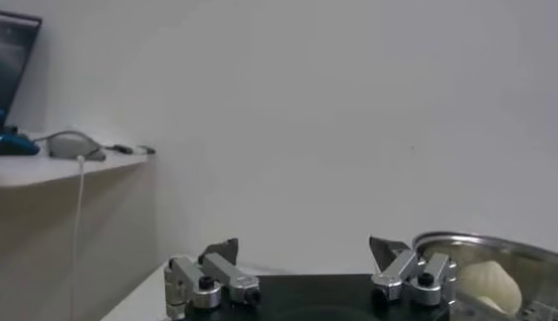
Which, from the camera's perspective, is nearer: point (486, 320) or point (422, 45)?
point (486, 320)

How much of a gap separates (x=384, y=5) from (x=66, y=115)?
73.9 centimetres

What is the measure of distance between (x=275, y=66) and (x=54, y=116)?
1.736 ft

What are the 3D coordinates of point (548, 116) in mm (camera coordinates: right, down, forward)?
(528, -86, 635)

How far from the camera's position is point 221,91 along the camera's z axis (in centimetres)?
72.1

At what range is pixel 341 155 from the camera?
2.282 ft

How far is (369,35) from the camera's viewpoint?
0.669m

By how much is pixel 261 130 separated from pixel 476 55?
0.452m

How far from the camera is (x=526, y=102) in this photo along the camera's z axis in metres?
0.638

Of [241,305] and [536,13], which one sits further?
[536,13]

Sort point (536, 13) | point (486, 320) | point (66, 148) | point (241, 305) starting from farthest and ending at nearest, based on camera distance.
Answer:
point (536, 13), point (66, 148), point (486, 320), point (241, 305)

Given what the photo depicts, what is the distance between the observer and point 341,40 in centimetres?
67.7

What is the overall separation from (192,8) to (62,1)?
0.996ft

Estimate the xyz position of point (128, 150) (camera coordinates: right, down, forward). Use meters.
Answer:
(-0.307, -0.020, 0.682)

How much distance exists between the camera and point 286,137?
2.327 ft

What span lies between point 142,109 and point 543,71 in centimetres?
82.9

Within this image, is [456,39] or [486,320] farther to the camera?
[456,39]

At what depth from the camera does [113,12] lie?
2.434 ft

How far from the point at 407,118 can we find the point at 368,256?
301mm

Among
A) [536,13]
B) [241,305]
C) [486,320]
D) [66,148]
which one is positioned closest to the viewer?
[241,305]

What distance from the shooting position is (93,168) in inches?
21.58

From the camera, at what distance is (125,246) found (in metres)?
0.778

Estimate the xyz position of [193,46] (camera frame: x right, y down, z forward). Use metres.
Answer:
(-0.184, -0.244, 0.723)
